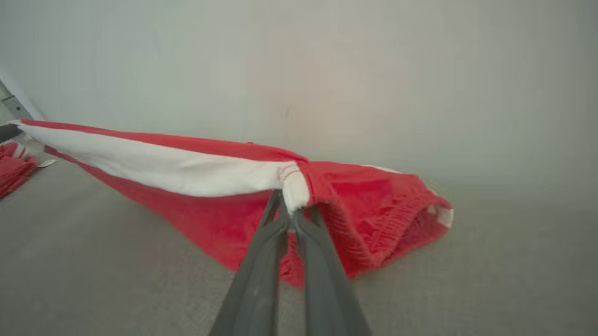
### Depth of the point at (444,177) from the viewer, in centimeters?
34.8

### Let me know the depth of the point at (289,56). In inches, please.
13.3

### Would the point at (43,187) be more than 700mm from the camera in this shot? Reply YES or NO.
NO.

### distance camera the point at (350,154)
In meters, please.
0.393

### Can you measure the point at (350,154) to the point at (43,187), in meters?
0.475

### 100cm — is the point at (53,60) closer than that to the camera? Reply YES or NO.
YES.

